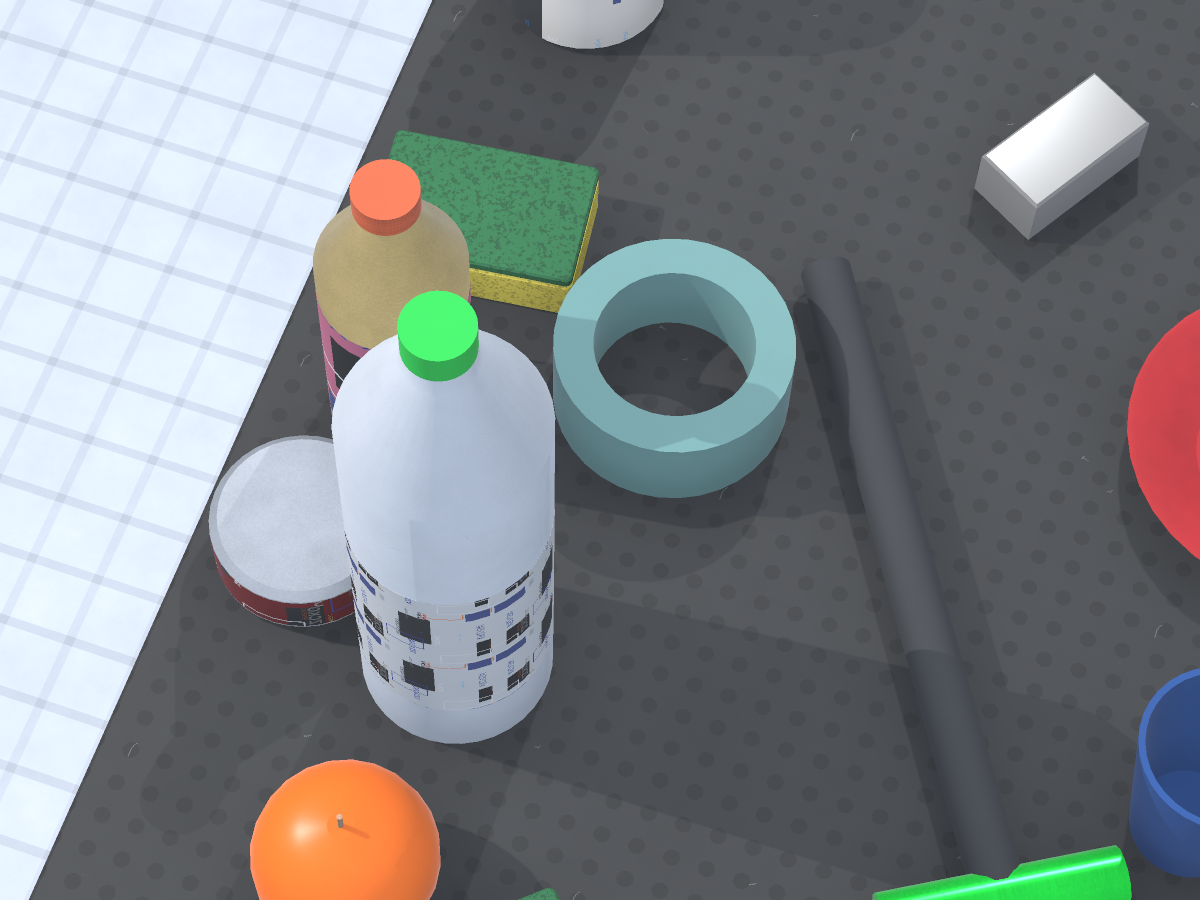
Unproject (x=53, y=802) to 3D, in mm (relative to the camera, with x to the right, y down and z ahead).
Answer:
(-378, 244, 2176)

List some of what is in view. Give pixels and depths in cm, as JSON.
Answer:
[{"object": "sponge", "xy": [509, 214], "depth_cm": 151.0}, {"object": "can", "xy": [284, 533], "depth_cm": 143.1}]

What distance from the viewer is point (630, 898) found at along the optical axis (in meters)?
1.392

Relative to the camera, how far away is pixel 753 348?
147.8 centimetres

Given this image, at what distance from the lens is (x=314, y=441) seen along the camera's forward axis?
4.765 feet

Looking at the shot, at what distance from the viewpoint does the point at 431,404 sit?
3.885ft

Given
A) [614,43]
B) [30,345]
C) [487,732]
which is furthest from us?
[30,345]

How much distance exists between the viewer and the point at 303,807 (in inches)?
52.44

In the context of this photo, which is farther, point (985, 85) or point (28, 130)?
point (28, 130)

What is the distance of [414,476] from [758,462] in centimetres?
31.8

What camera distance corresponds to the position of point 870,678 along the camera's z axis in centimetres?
144.2

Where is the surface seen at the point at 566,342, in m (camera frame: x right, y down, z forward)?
(-0.016, -0.050, 1.463)

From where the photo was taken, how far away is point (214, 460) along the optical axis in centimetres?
229.7

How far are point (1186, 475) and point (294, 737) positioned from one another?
436 millimetres

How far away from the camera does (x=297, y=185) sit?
240.4 cm

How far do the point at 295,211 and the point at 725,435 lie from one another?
1.009 metres

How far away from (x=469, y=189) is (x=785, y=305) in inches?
6.54

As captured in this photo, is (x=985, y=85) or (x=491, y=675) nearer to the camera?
(x=491, y=675)
